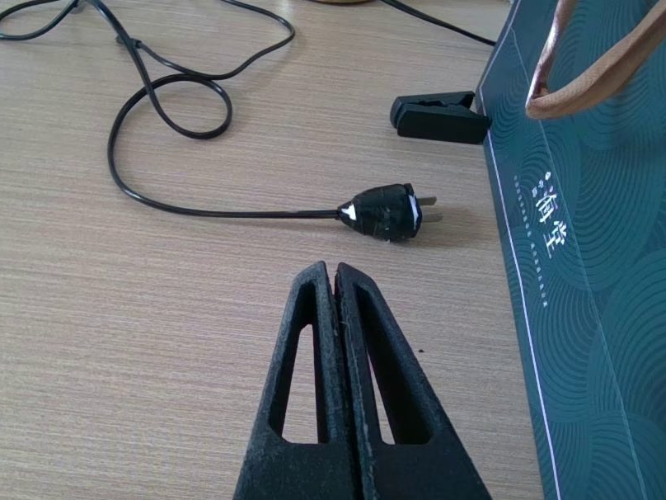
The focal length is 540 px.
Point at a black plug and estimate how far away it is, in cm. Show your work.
Location: (382, 213)
Opposite edges: (383, 187), (393, 240)
Size in pixels = sqrt((393 - 383)**2 + (240 - 187)**2) = 54 px
Actual size ~ 2.5 cm
Distance from the camera = focal length * actual size / size in pixels = 540 * 2.5 / 54 = 25.0 cm
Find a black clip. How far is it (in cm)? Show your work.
Location: (437, 116)
Opposite edges: (391, 117), (487, 117)
Size in pixels = 487 - 391 = 96 px
Actual size ~ 5.1 cm
Distance from the camera = focal length * actual size / size in pixels = 540 * 5.1 / 96 = 28.7 cm
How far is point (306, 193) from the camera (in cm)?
26.2
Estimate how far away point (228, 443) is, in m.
0.20
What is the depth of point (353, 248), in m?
0.25
